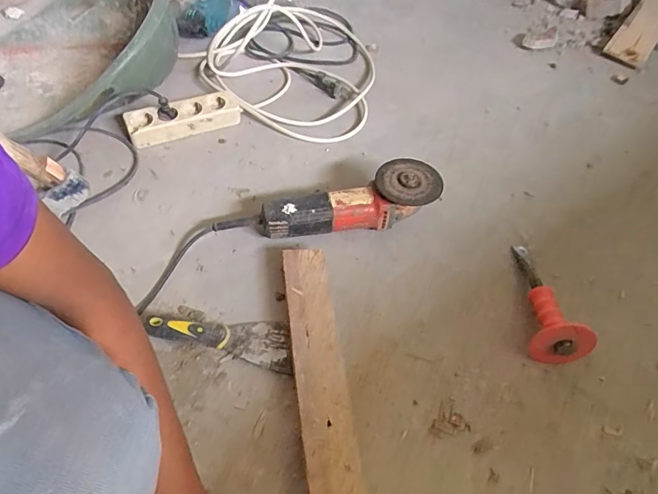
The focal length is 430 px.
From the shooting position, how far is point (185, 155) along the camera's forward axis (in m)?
0.78

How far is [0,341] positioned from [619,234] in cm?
82.6

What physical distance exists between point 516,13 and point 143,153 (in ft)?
3.99

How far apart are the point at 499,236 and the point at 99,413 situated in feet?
2.12

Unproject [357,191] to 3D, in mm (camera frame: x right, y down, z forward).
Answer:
(43, -84, 655)

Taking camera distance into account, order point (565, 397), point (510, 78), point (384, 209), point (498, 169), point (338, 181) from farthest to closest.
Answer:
point (510, 78) → point (498, 169) → point (338, 181) → point (384, 209) → point (565, 397)

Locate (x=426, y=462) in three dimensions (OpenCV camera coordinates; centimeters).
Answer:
(11.1, 24.3, 48.9)

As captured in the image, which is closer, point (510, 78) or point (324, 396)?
point (324, 396)

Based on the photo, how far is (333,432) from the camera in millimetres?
465

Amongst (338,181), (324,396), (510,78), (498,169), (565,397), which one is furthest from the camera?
(510,78)

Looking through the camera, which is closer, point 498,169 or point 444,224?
point 444,224

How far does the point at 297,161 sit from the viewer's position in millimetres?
792

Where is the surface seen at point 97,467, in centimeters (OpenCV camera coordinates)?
(-11.7, 11.1, 21.8)

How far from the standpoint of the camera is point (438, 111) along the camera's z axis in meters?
1.00

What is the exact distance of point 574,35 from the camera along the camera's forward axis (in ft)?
3.82

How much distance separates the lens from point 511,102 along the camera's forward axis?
37.97 inches

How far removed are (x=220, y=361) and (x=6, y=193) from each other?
336mm

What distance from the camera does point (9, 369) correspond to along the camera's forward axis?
0.23 m

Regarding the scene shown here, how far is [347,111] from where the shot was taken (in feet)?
2.90

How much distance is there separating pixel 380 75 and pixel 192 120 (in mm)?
489

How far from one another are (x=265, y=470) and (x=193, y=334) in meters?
0.18

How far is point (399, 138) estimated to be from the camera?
84.9cm

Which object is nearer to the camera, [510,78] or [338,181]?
[338,181]
